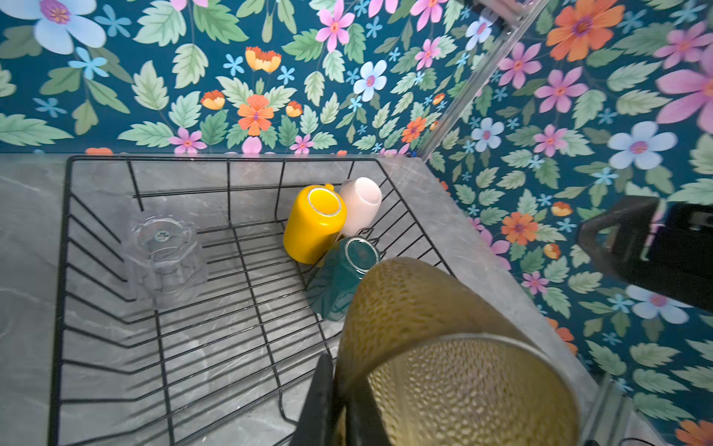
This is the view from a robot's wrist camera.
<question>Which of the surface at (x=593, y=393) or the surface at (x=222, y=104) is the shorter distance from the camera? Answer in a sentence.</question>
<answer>Of the surface at (x=222, y=104) and the surface at (x=593, y=393), the one nearer the lens is the surface at (x=222, y=104).</answer>
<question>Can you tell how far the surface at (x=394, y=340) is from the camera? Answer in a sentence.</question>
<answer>The distance between the lens and the surface at (x=394, y=340) is 6.8 cm.</answer>
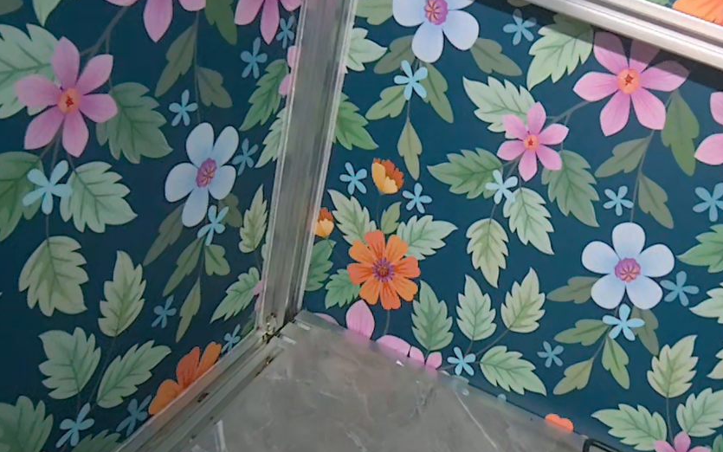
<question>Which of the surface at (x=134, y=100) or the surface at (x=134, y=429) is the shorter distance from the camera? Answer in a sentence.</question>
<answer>Of the surface at (x=134, y=429) and the surface at (x=134, y=100), the one nearer the lens is the surface at (x=134, y=100).</answer>
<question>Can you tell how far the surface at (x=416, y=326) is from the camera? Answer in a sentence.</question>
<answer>The distance between the lens and the surface at (x=416, y=326) is 67.0 cm.</answer>
